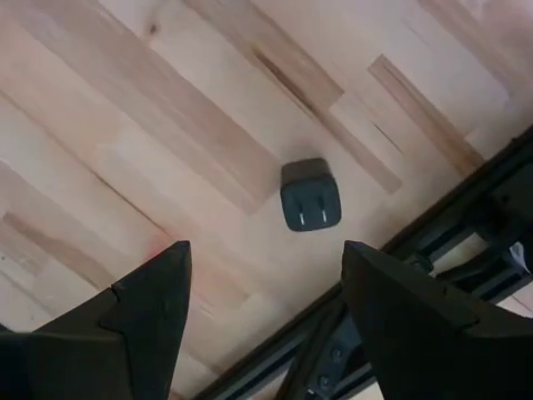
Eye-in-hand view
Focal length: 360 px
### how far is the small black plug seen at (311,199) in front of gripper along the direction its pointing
roughly 9.1 cm

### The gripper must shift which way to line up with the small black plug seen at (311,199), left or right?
right

